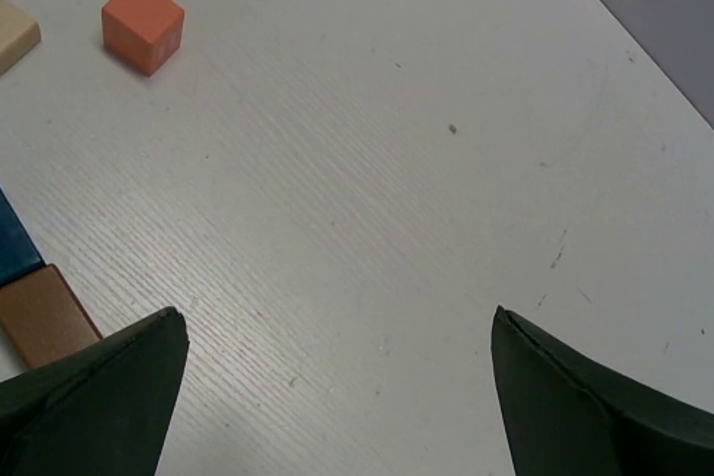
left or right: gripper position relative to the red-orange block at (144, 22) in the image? right
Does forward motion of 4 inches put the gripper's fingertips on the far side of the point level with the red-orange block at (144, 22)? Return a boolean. false
